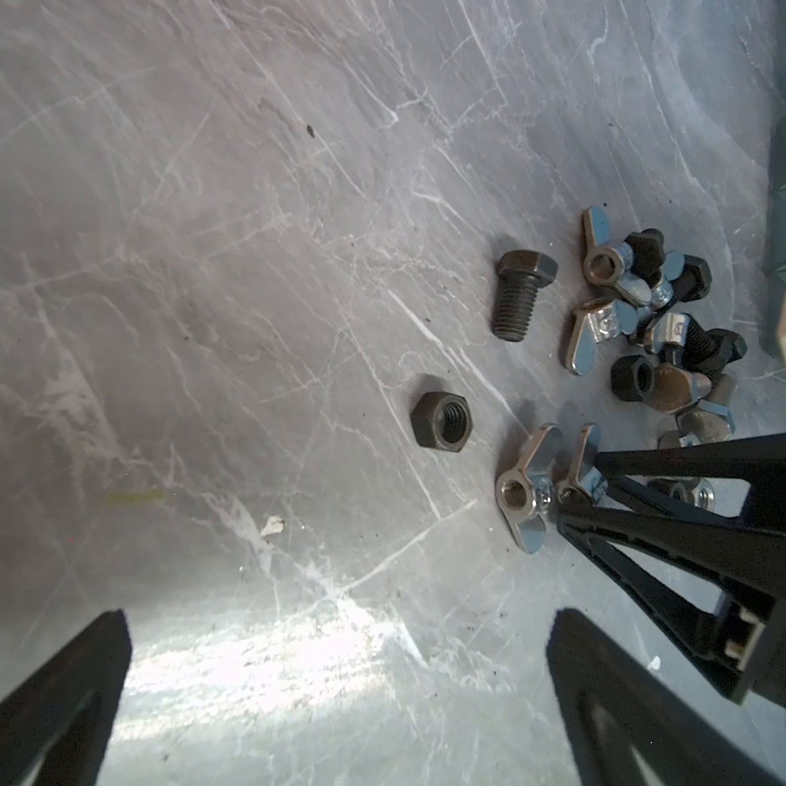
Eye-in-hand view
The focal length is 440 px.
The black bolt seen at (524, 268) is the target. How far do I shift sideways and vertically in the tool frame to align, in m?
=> 0.078m to the right, 0.046m up
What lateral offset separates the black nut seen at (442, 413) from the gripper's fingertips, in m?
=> 0.042m to the right
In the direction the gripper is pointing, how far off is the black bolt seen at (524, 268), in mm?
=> 121mm
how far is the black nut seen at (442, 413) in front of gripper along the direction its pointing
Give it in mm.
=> 90mm
